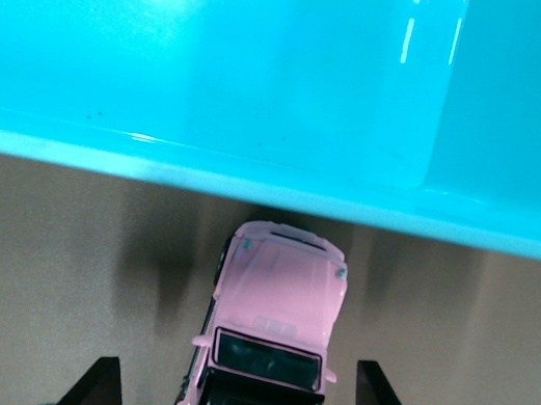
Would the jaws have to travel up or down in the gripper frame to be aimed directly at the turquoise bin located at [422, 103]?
Up
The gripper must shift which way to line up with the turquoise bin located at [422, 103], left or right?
Right
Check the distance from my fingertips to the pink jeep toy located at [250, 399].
2.4 centimetres
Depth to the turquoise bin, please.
18.1 centimetres
